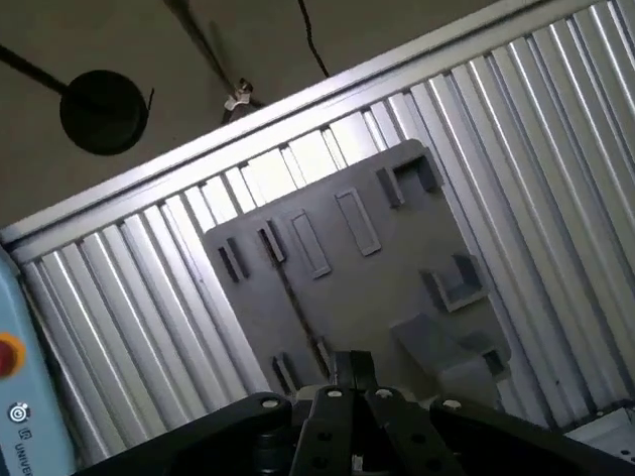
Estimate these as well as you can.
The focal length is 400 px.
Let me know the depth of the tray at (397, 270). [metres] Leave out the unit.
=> 0.346
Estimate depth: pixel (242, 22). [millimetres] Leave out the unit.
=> 1111
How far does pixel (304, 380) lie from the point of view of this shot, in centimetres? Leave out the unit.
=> 34.6
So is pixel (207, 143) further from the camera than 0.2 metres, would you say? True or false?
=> True
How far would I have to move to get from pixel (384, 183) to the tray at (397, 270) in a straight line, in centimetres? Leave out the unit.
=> 7.7
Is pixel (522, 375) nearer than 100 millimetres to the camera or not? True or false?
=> False
